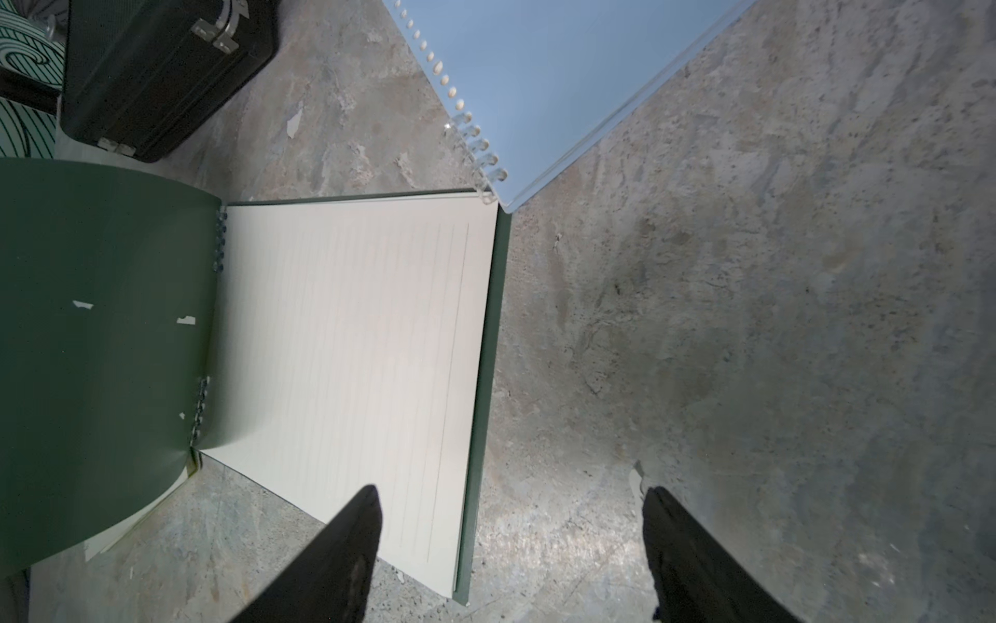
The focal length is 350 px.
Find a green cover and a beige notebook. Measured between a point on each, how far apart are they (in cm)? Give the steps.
Green cover: pixel (105, 232), depth ~ 20.3 cm
Beige notebook: pixel (354, 284), depth ~ 21.3 cm
Offset in the image plane ~ 14.4 cm
Depth offset = 21.3 - 20.3 = 1.0 cm
Total distance = sqrt(offset in the image plane**2 + depth offset**2) = sqrt(14.4**2 + 1.0**2) = 14.4 cm
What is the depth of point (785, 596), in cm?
11.5
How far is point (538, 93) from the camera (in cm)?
16.7
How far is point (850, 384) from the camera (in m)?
0.112
